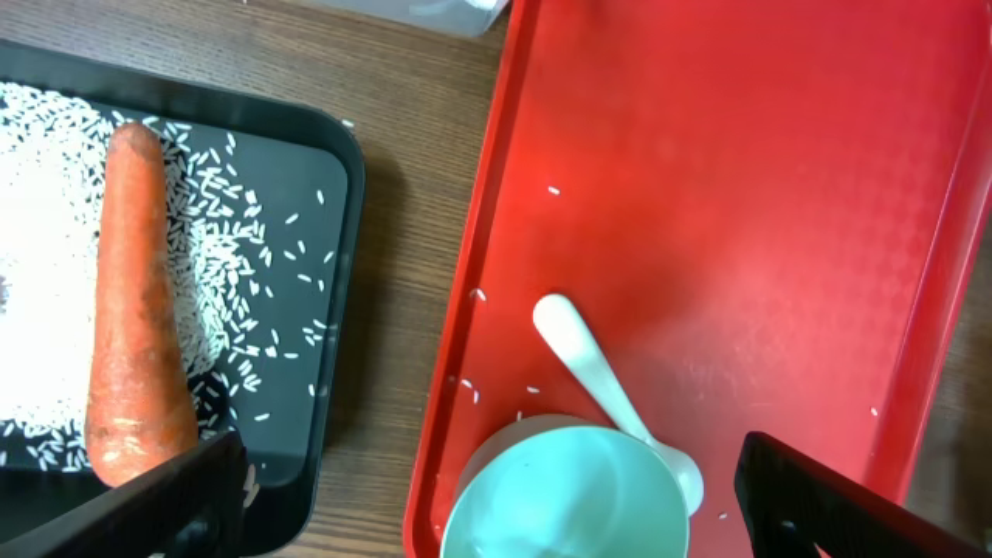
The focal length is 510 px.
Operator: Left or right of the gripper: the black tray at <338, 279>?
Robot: Left.
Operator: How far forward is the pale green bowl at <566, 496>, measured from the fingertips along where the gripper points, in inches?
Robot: About 4.9 in.
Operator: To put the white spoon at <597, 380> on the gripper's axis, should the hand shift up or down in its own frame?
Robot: Down.
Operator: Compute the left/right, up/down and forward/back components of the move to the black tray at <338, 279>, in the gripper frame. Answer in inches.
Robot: Left by 2.9 in, then down by 1.3 in, then forward by 5.7 in.
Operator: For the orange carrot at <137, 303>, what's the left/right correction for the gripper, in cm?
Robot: Left by 14.4 cm.
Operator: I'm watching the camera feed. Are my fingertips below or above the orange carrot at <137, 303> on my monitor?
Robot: Below.
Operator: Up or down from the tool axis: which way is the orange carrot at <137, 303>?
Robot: Down.
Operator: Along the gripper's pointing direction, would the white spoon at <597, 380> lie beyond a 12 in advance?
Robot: No.
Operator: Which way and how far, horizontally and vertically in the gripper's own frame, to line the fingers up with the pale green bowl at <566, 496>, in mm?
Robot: Right by 39 mm, then down by 155 mm.
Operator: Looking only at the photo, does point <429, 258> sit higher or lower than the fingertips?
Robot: Higher.
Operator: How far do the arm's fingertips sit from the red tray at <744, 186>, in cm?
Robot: About 24.5 cm.
